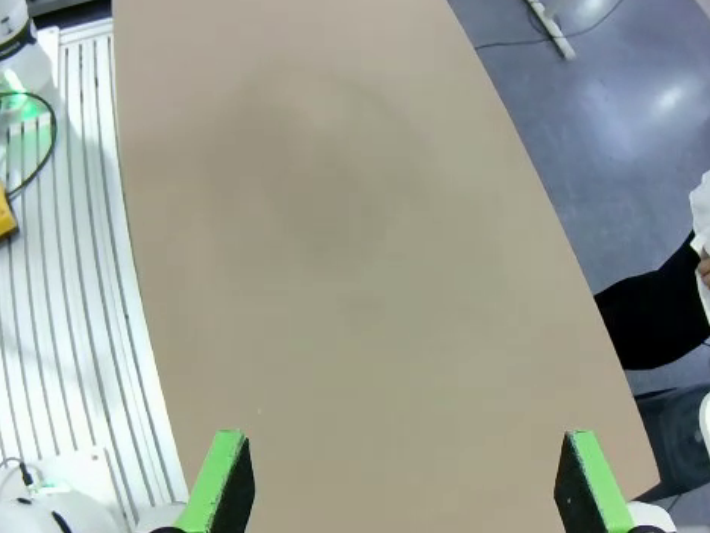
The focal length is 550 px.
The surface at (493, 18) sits 2314 mm from the camera.
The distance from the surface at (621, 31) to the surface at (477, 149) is 2369 mm.
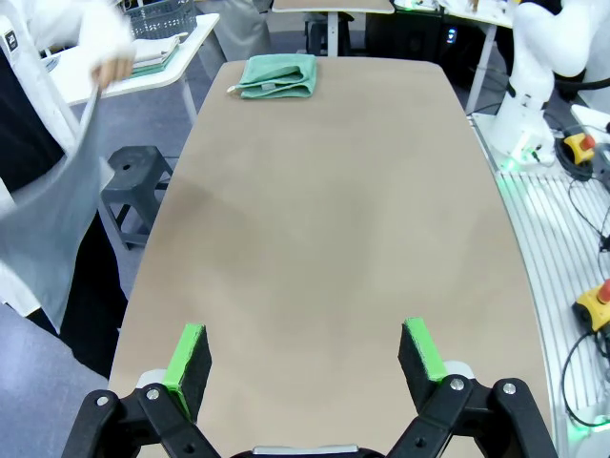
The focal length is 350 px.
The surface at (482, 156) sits 607 mm from the camera.
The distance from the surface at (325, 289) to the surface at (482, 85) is 2510 mm.
